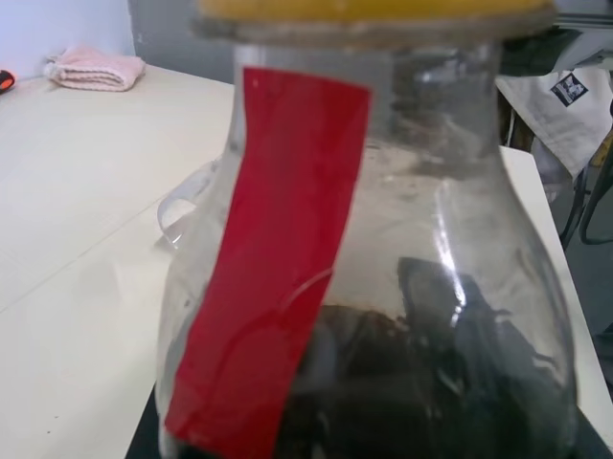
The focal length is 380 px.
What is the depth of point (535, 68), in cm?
17.8
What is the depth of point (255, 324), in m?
0.075
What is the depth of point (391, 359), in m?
0.069
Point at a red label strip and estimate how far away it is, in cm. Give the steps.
Location: (277, 240)
Edge pixels: (217, 255), (330, 280)
Apparent size = √((330 - 217)² + (280 - 255)²) = 116 px
Actual size ≈ 3.2 cm
Depth = focal length · actual size / apparent size = 380 · 3.2 / 116 = 10.5 cm
